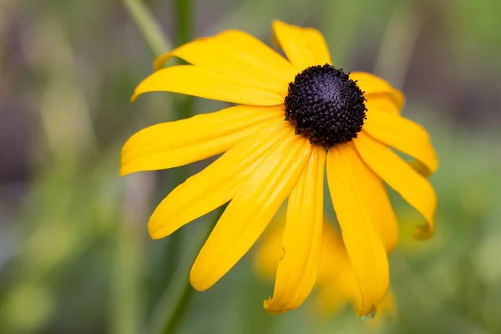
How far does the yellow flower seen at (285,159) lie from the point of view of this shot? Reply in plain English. Somewhere near 19.6 cm.
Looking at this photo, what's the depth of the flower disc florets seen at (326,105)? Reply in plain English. It's roughly 20.1 cm from the lens.
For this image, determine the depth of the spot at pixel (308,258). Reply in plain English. Somewhere near 18.9 cm.
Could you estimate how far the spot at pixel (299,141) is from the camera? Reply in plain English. Estimated at 20.0 cm.
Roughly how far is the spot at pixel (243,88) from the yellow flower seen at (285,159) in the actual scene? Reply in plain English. Approximately 1.7 cm.
